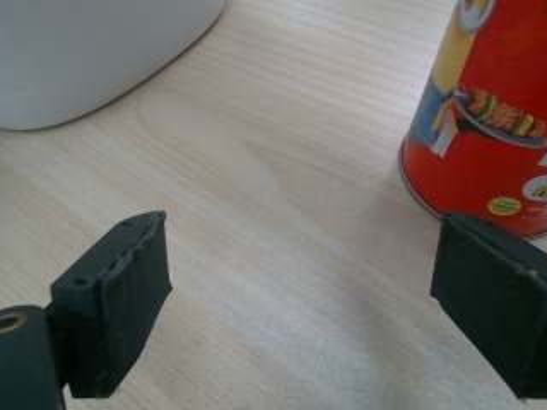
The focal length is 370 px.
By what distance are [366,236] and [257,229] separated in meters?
0.042

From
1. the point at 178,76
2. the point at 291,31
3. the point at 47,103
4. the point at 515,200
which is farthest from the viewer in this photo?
the point at 291,31

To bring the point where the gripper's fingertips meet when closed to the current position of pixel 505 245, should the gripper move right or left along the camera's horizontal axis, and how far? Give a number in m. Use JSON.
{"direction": "right", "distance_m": 0.041}

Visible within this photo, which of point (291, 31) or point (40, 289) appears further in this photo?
point (291, 31)

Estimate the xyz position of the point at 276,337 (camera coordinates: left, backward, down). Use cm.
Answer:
(-0.1, -12.2, 4.4)

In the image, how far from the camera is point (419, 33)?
214 mm

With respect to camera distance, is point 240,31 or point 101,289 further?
point 240,31

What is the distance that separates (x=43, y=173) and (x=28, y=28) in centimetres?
5.9

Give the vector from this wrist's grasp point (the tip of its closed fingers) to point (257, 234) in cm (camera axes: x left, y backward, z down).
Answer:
(1.3, -3.1, 0.5)

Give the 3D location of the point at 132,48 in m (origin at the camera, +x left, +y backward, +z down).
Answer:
(0.067, -0.174, -0.074)

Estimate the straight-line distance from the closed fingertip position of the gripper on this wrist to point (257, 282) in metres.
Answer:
0.032

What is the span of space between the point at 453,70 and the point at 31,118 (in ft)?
0.576

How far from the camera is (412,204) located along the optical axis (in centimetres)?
15.0

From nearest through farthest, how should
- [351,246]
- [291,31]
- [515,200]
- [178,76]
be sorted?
[515,200] → [351,246] → [178,76] → [291,31]

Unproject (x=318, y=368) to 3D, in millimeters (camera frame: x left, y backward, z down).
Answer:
(-14, -117, 51)

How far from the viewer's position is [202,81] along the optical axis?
7.63 inches

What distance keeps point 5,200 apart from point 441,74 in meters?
0.175

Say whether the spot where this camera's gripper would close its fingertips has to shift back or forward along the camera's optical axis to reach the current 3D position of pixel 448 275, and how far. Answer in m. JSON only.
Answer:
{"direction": "back", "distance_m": 0.023}

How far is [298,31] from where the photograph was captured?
0.217m

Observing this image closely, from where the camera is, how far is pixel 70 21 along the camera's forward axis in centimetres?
14.7

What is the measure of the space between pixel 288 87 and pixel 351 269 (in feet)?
0.332

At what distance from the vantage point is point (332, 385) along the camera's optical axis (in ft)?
0.375

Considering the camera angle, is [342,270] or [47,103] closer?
[342,270]

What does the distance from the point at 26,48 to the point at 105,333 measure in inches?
5.37

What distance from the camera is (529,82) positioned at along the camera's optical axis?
0.092 metres

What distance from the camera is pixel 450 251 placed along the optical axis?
89 mm

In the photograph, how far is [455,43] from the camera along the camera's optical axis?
10.7 centimetres
